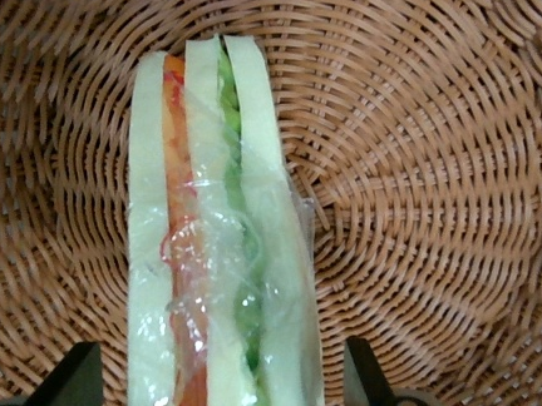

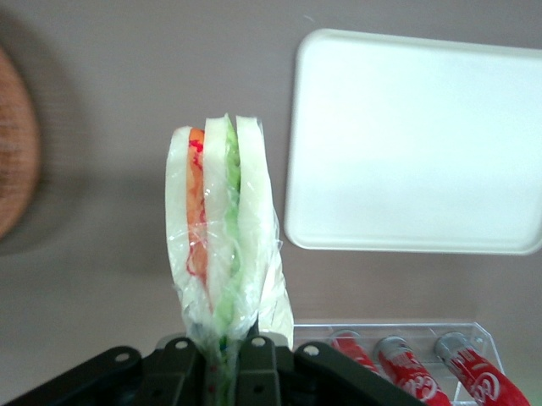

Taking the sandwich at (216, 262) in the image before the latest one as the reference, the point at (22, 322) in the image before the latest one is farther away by 0.084 meters.
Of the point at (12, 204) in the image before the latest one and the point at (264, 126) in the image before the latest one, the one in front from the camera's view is the point at (264, 126) in the image before the latest one.
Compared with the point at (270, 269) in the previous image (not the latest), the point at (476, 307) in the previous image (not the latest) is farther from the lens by 0.075 meters.
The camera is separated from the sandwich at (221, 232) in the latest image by 0.126 meters.
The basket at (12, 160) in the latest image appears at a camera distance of 0.376 meters.
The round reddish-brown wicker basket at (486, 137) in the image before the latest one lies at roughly 0.192 meters from the camera.
